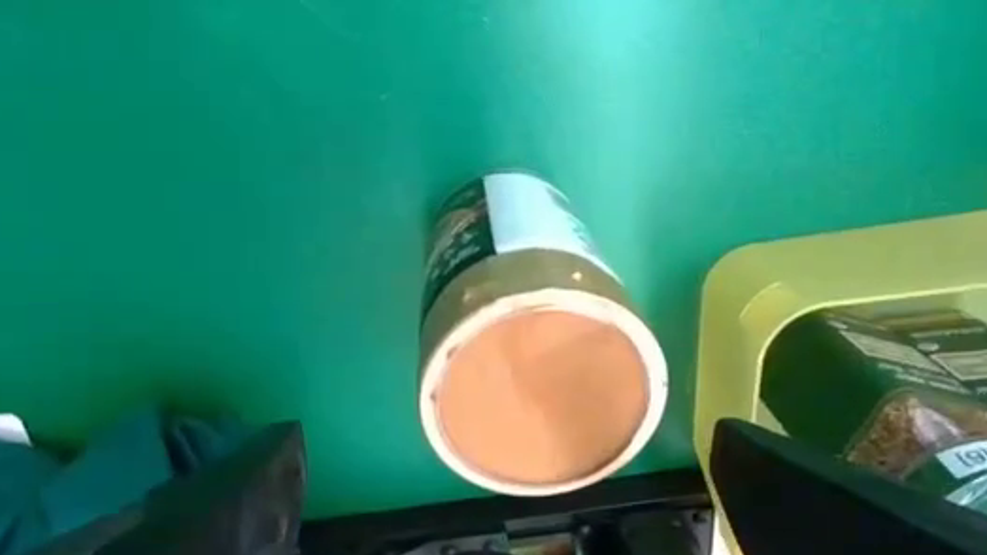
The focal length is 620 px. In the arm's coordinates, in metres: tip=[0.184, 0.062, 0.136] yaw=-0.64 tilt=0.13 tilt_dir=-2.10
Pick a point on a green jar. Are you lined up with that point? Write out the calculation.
Green jar: pixel (536, 340)
Where the gripper would land: (504, 349)
Offset right in the picture ~ 0.008 m
Offset up in the picture ~ 0.001 m
Picture right, in the arm's axes = (cos(yaw), sin(yaw)) = (cos(-0.64), sin(-0.64)) = (0.802, -0.597)
Picture up, in the arm's axes = (-sin(yaw), cos(yaw)) = (0.597, 0.802)
Move = offset right * picture right + offset up * picture up = 0.008 * (0.802, -0.597) + 0.001 * (0.597, 0.802) = (0.007, -0.004) m
Goal = tip + move = (0.184, 0.062) + (0.007, -0.004) = (0.191, 0.058) m
Distance to move = sqrt(0.007**2 + (-0.004)**2) = 0.008 m
Lined up (within 0.02 m)? 0.008 < 0.02, so yes
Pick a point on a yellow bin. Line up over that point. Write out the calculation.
Yellow bin: pixel (753, 284)
Where the gripper would land: (504, 349)
Offset right in the picture ~ 0.098 m
Offset up in the picture ~ -0.017 m, ignoring height (the point only appears above the landing spot because of the viewpoint)
Picture right, in the arm's axes = (cos(yaw), sin(yaw)) = (cos(-0.64), sin(-0.64)) = (0.802, -0.597)
Picture up, in the arm's axes = (-sin(yaw), cos(yaw)) = (0.597, 0.802)
Move = offset right * picture right + offset up * picture up = 0.098 * (0.802, -0.597) + (-0.017) * (0.597, 0.802) = (0.068, -0.072) m
Goal = tip + move = (0.184, 0.062) + (0.068, -0.072) = (0.252, -0.010) m
Distance to move = sqrt(0.068**2 + (-0.072)**2) = 0.099 m
Lined up already (within 0.02 m)? 0.099 >= 0.02, so no
